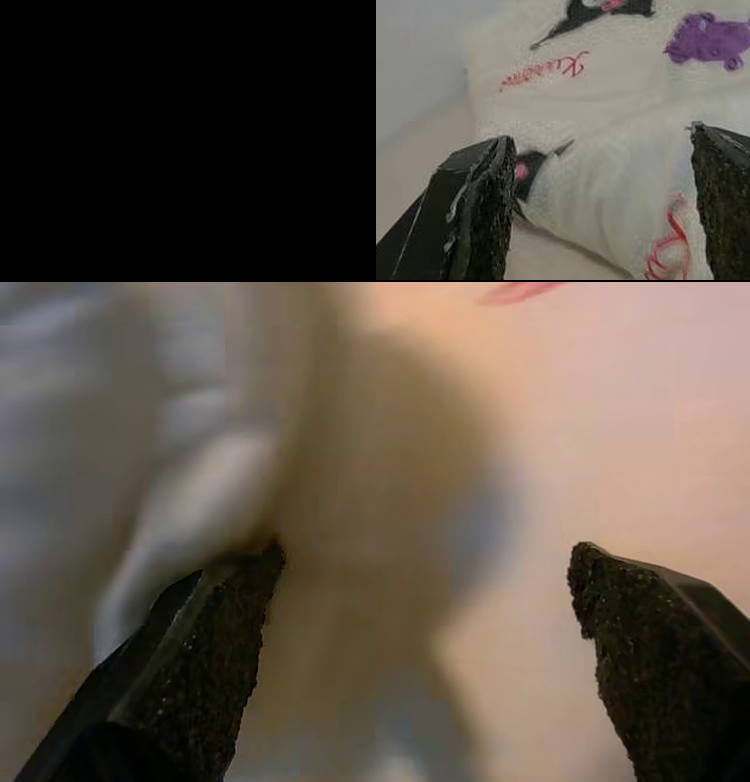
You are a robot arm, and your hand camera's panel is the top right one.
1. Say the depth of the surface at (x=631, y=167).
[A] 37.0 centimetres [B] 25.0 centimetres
A
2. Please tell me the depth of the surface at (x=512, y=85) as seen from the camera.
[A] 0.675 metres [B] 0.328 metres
A
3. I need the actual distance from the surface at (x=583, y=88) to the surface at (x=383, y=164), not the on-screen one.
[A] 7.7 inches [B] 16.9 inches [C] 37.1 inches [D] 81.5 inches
B
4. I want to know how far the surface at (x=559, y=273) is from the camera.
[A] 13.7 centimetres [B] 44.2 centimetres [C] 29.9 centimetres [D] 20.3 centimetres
B
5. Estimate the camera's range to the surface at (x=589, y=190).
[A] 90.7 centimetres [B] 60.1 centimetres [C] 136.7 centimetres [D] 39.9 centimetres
D
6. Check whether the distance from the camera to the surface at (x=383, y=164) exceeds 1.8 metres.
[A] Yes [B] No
B
